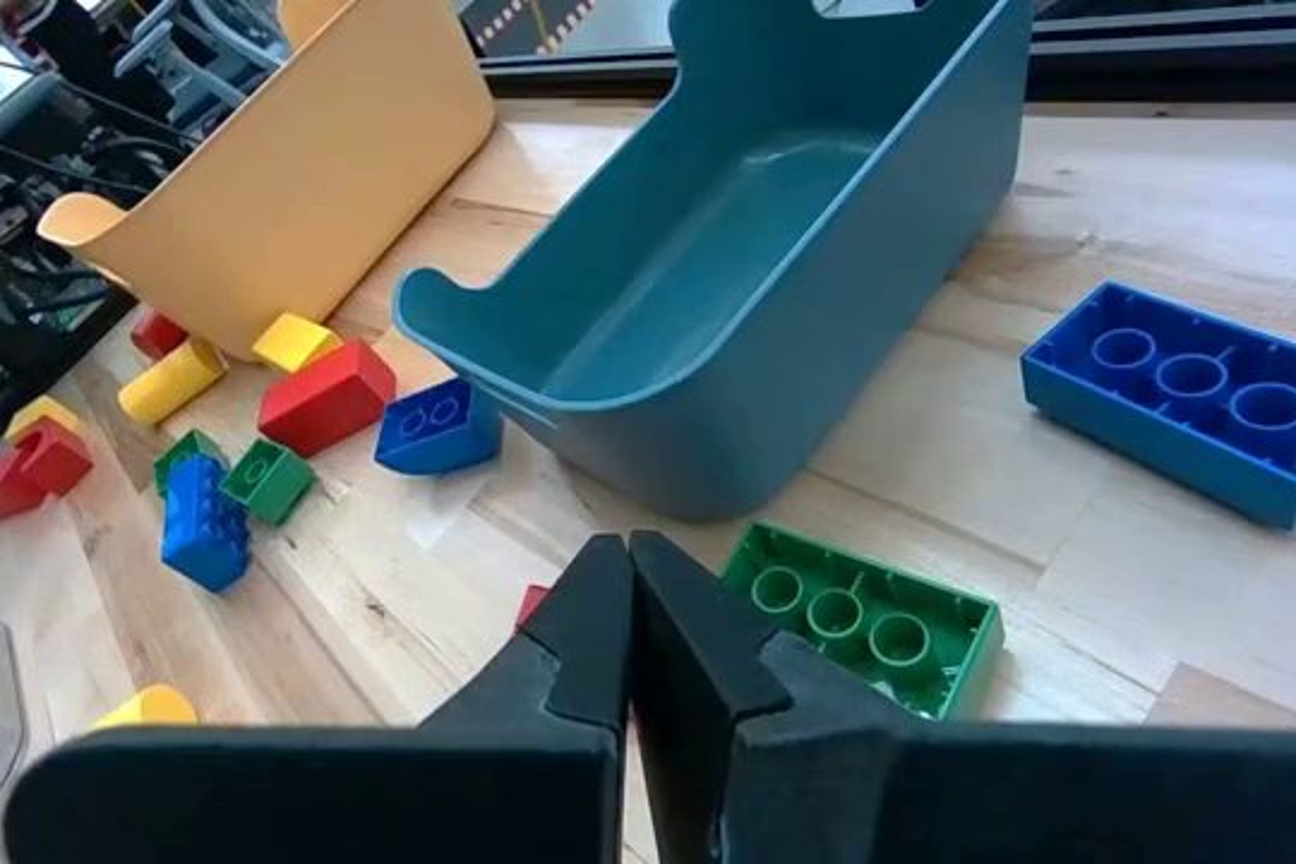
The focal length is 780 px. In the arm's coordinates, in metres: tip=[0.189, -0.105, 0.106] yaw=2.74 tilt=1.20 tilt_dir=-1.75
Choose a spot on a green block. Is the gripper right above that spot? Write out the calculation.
Green block: pixel (862, 618)
Spot straight below the gripper: (829, 815)
Gap right in the picture ≈ 0.022 m
Gap up in the picture ≈ 0.037 m
Picture right, in the arm's axes = (cos(yaw), sin(yaw)) = (cos(2.74), sin(2.74)) = (-0.920, 0.391)
Picture up, in the arm's axes = (-sin(yaw), cos(yaw)) = (-0.391, -0.920)
Move = gap right × picture right + gap up × picture up = 0.022 × (-0.920, 0.391) + 0.037 × (-0.391, -0.920) = (-0.035, -0.025) m
Target = tip + move = (0.189, -0.105) + (-0.035, -0.025) = (0.154, -0.130) m
Distance to move = √((-0.035)² + (-0.025)²) = 0.043 m
Lined up (within 0.02 m)? 0.043 ≥ 0.02, so no
